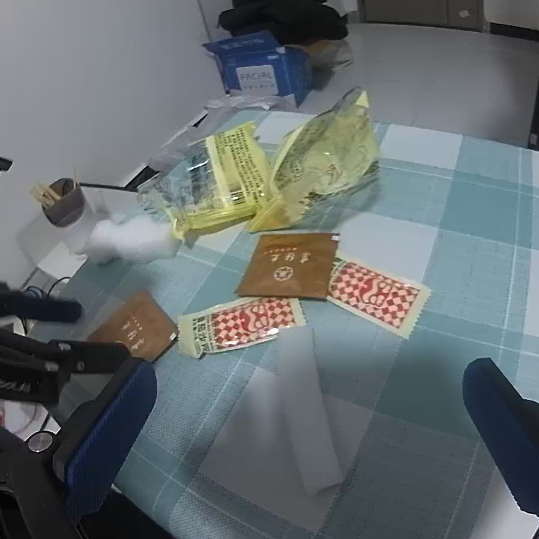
closer one? the brown packet at pixel (290, 263) / the blue box at pixel (254, 62)
Reply in plain English.
The brown packet is closest.
Hey, how wide's the brown packet at pixel (290, 263)? (Unit: centimeters) Reply in plain English.
Around 5.7 cm, I'd say.
